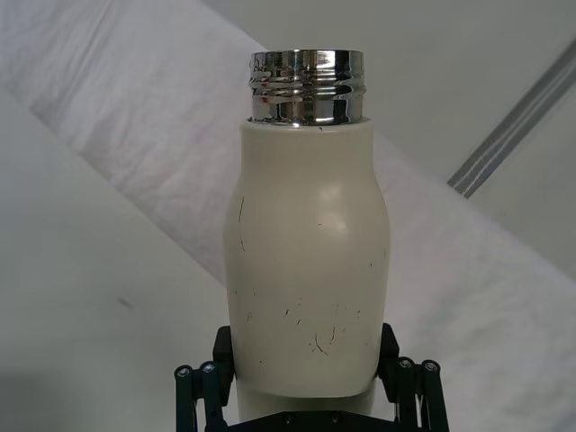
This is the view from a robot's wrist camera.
depth reading for the surface at (x=2, y=217) (meters): 0.364
depth reading for the surface at (x=539, y=15) (meters): 0.611
depth reading for the surface at (x=72, y=163) (meters): 0.543
depth reading for the surface at (x=123, y=399) (meters): 0.283
depth reading for the surface at (x=300, y=77) (meters): 0.108
depth reading for the surface at (x=425, y=175) (meters): 0.473
the surface at (x=300, y=77) ↔ the surface at (x=2, y=217) distance (meters): 0.398
range the surface at (x=425, y=175) to the surface at (x=123, y=399) (meters): 0.420
